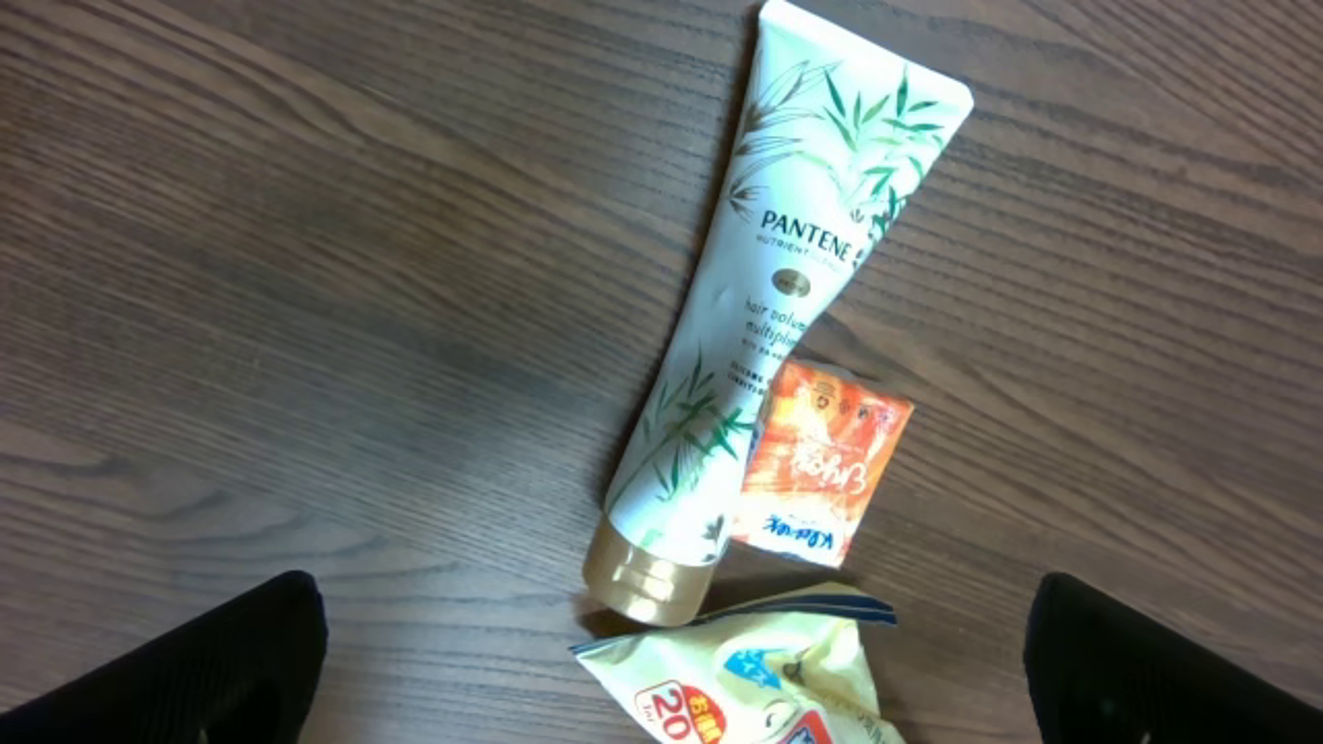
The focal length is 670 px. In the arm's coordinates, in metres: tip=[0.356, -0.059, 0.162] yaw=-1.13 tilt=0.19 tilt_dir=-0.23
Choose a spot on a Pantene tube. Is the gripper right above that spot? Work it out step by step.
Pantene tube: pixel (852, 116)
Going straight down, the gripper lands at: (608, 328)
Error right in the picture ~ 0.077 m
Error up in the picture ~ 0.076 m
Picture right, in the arm's axes = (cos(yaw), sin(yaw)) = (cos(-1.13), sin(-1.13)) = (0.427, -0.904)
Picture up, in the arm's axes = (-sin(yaw), cos(yaw)) = (0.904, 0.427)
Move = error right * picture right + error up * picture up = 0.077 * (0.427, -0.904) + 0.076 * (0.904, 0.427) = (0.102, -0.037) m
Target = tip + move = (0.356, -0.059) + (0.102, -0.037) = (0.458, -0.096) m
Length of the move = sqrt(0.102**2 + (-0.037)**2) = 0.109 m
Lined up (within 0.02 m)? 0.109 >= 0.02, so no
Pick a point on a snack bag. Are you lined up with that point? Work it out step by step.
Snack bag: pixel (747, 678)
Going straight down, the gripper lands at: (608, 328)
Error right in the picture ~ 0.055 m
Error up in the picture ~ -0.148 m
Picture right, in the arm's axes = (cos(yaw), sin(yaw)) = (cos(-1.13), sin(-1.13)) = (0.427, -0.904)
Picture up, in the arm's axes = (-sin(yaw), cos(yaw)) = (0.904, 0.427)
Move = error right * picture right + error up * picture up = 0.055 * (0.427, -0.904) + (-0.148) * (0.904, 0.427) = (-0.110, -0.113) m
Target = tip + move = (0.356, -0.059) + (-0.110, -0.113) = (0.246, -0.172) m
Length of the move = sqrt((-0.110)**2 + (-0.113)**2) = 0.158 m
Lined up (within 0.02 m)? 0.158 >= 0.02, so no
